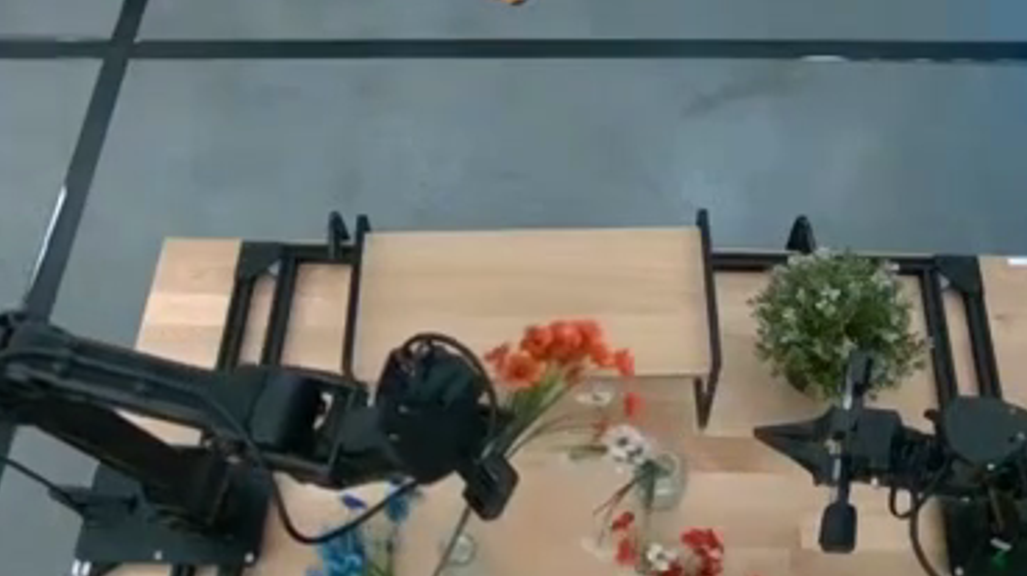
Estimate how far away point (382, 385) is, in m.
0.83
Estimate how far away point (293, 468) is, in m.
0.67
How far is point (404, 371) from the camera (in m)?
0.80
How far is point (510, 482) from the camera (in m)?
0.74
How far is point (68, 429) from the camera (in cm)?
77.3
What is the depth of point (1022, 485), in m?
0.76
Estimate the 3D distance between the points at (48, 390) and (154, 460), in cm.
20.5
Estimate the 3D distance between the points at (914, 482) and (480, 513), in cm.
39.3
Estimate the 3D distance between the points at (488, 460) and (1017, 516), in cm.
55.6
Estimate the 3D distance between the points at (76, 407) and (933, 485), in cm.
76.8
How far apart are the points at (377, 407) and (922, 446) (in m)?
0.48
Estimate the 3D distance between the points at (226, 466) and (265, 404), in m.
0.32
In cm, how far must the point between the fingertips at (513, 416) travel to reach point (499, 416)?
2.9
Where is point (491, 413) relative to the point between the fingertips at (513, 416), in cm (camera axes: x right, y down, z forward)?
-1.9, -0.3, -2.5
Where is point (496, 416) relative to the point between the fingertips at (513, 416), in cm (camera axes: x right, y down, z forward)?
-1.3, 0.0, -3.1
